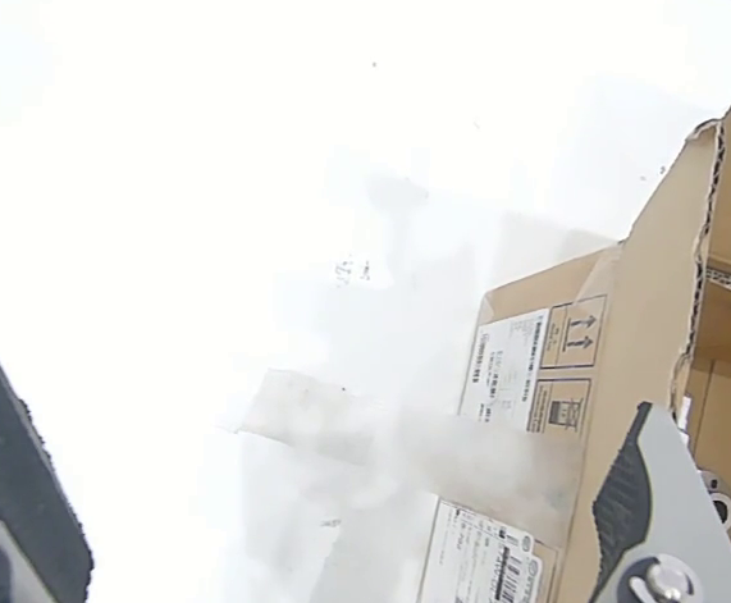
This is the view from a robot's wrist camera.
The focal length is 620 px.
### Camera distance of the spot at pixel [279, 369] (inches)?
15.4 in

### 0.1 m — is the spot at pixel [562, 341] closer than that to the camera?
no

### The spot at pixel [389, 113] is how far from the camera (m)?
0.429 m

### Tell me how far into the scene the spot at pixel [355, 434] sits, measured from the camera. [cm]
39.8 cm

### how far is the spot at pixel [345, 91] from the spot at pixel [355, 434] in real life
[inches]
9.0 in

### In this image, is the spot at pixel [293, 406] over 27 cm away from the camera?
yes

